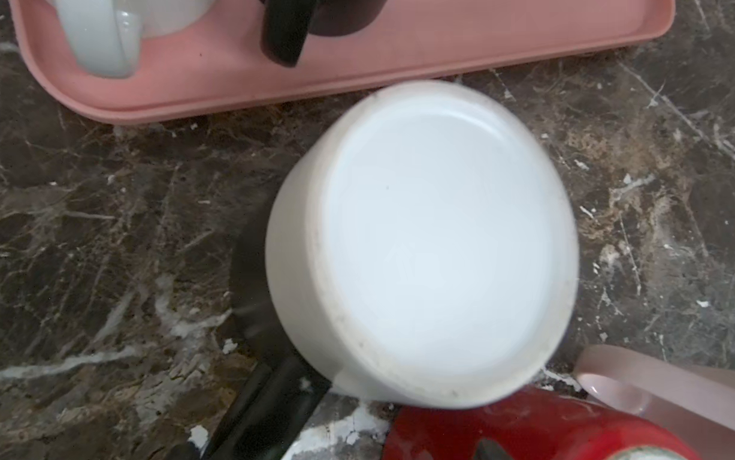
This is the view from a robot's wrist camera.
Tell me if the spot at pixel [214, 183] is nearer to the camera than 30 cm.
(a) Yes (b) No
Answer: (a)
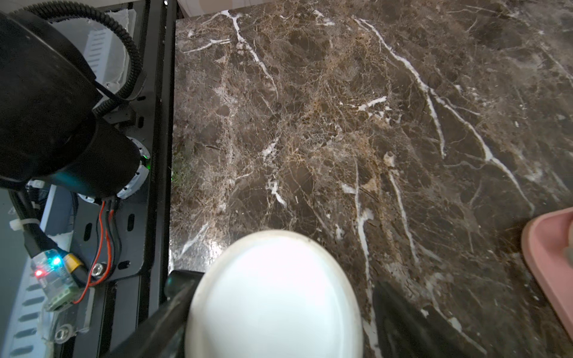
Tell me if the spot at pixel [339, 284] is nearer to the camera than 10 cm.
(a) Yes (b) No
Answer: (a)
